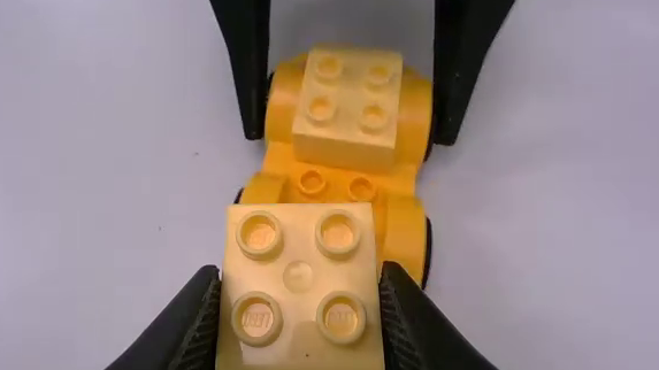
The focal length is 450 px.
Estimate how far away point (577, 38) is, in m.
0.203
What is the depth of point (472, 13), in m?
0.136
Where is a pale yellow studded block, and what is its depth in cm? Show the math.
Pixel: (299, 328)
Edge pixels: (221, 299), (377, 299)
Apparent span = 377 - 221 = 156 px
Actual span: about 3.1 cm
Depth = focal length * actual span / apparent span = 450 * 3.1 / 156 = 8.9 cm
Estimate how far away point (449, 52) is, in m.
0.143
